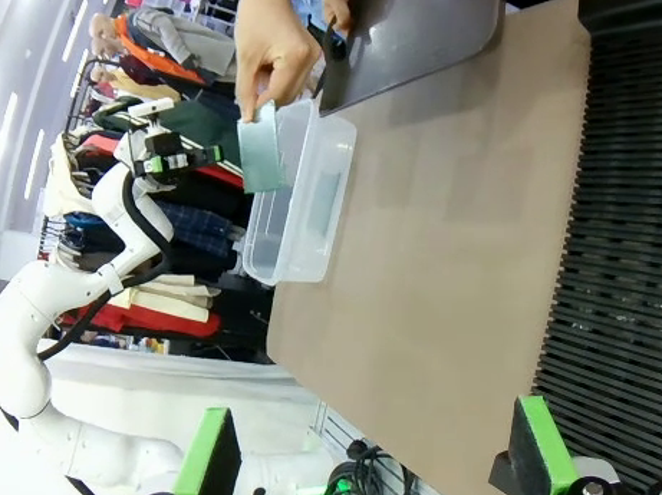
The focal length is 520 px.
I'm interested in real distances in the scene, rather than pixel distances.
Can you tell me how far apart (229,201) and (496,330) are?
160.1 centimetres

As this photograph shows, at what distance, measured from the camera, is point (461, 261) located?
23.80 inches

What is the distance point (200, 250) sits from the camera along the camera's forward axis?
79.36 inches

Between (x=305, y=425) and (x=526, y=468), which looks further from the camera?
(x=305, y=425)

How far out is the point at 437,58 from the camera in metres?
0.52

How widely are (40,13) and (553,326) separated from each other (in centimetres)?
564.0

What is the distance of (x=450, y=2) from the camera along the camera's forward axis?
0.51 meters

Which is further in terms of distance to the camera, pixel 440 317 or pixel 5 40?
pixel 5 40

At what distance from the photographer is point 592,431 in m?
0.37

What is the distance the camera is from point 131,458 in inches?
34.12

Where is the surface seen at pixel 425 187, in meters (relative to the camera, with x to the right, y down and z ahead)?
(0.129, -0.083, 0.698)

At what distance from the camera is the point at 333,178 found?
0.89 m

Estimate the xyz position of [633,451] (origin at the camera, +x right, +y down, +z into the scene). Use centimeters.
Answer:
(23.3, 15.8, 33.2)

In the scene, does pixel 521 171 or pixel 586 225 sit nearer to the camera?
pixel 586 225

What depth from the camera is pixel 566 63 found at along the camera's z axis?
0.50 m

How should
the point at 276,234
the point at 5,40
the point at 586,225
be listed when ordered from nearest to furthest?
the point at 586,225 → the point at 276,234 → the point at 5,40

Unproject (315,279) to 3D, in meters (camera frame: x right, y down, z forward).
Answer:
(-0.028, 0.055, 0.907)

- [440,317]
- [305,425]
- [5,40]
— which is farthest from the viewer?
[5,40]

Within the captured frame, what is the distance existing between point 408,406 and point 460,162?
320 millimetres

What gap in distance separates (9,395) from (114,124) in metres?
1.31

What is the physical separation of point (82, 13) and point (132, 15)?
4330 mm

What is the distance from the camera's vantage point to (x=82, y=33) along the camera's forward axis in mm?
6325

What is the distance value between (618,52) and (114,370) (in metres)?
2.06
